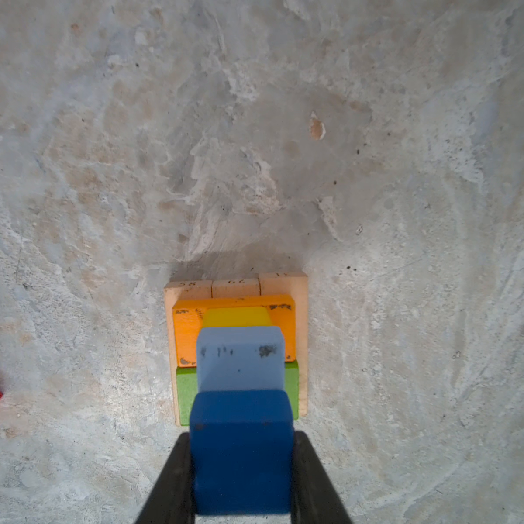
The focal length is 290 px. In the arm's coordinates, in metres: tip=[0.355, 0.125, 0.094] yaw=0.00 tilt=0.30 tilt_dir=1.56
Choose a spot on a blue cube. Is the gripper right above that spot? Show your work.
Blue cube: at (241, 458)
Where the gripper would land: (241, 451)
Error right in the image ≈ 0.000 m
Error up in the image ≈ 0.005 m (measured in the arm's xy plane; from this camera angle, the point appears below the landing spot)
Image right, in the arm's axes = (cos(yaw), sin(yaw)) = (cos(0.00), sin(0.00)) = (1.000, 0.000)
Image up, in the arm's axes = (-sin(yaw), cos(yaw)) = (0.000, 1.000)
Move = error right × image right + error up × image up = 0.000 × (1.000, 0.000) + 0.005 × (0.000, 1.000) = (0.000, 0.005) m
New position = tip + move = (0.355, 0.125) + (0.000, 0.005) = (0.355, 0.130) m
Length of the move = √(0.000² + 0.005²) = 0.005 m
Lined up (within 0.02 m)? 0.005 < 0.02, so yes
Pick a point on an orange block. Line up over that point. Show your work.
Orange block: at (187, 336)
Where the gripper would land: (241, 451)
Error right in the image ≈ -0.026 m
Error up in the image ≈ 0.018 m
Image right, in the arm's axes = (cos(yaw), sin(yaw)) = (cos(0.00), sin(0.00)) = (1.000, 0.000)
Image up, in the arm's axes = (-sin(yaw), cos(yaw)) = (0.000, 1.000)
Move = error right × image right + error up × image up = -0.026 × (1.000, 0.000) + 0.018 × (0.000, 1.000) = (-0.026, 0.018) m
New position = tip + move = (0.355, 0.125) + (-0.026, 0.018) = (0.329, 0.143) m
Length of the move = √((-0.026)² + 0.018²) = 0.032 m
Lined up before the move (within 0.02 m)? 0.032 ≥ 0.02, so no
